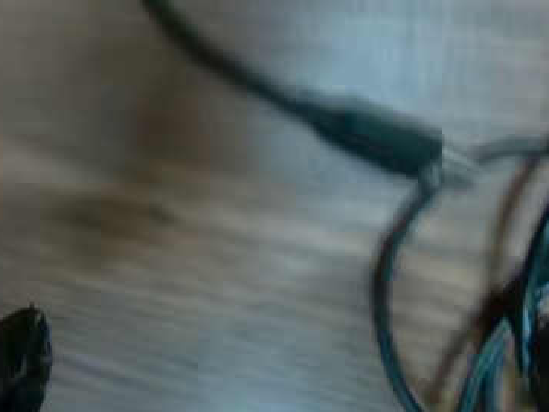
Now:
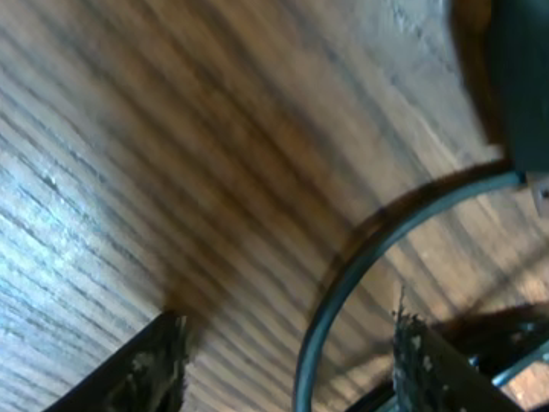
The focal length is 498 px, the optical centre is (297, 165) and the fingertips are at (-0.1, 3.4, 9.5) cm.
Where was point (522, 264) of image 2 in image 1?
[495, 239]
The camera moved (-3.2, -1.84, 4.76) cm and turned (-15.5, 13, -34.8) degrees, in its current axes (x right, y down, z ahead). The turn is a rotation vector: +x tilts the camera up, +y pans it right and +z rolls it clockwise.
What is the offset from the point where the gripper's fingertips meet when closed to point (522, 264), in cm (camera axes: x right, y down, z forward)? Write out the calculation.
Match in image 1: (495, 239)
Lens distortion: small
Without the rotation = (495, 239) rotated by (15.5, -13, 34.8) degrees = (343, 171)
Disparity in x = 343 - 522 = -179 px
Pixels from centre = 343 - 297 = 46 px
Depth = (focal length · move right - pixels from centre · move ahead) / disparity = (498 · (-3.2) - 46 · 4.76) / (-179) = (-1593.6 - 218.96) / (-179) = -1812.56 / (-179) = 10.1 cm
Right of the camera = (x - centre x) · depth / focal length = (522 - 297) · 10.1 / 498 = 4.6 cm
Down from the camera = (y - centre y) · depth / focal length = (264 - 165) · 10.1 / 498 = 2.0 cm
From the fingertips = (right, down, depth) - fingertips = (4.6, 2.0, 10.1) - (-0.1, 3.4, 9.5) = (4.7, -1.4, 0.6) cm
Between the fingers? maybe
